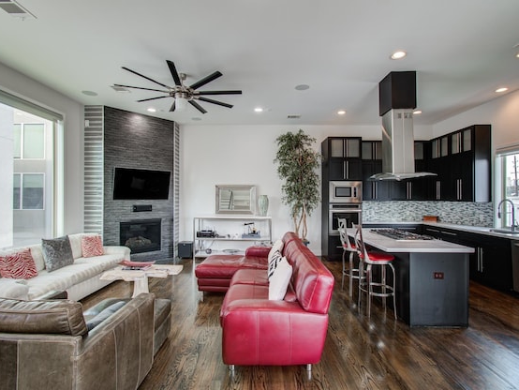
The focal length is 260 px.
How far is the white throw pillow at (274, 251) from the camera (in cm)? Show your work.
Edges: (281, 239), (268, 261)
Actual size ≈ 35.4 cm
Apparent size = √((281 − 268)² + (261 − 239)²) = 26 px
Depth = focal length × actual size / apparent size = 260 × 35.4 / 26 = 354.0 cm
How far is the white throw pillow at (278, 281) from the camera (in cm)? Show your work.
Edges: (285, 257), (271, 300)
Actual size ≈ 39.9 cm
Apparent size = √((285 − 271)² + (300 − 257)²) = 45 px
Depth = focal length × actual size / apparent size = 260 × 39.9 / 45 = 230.5 cm
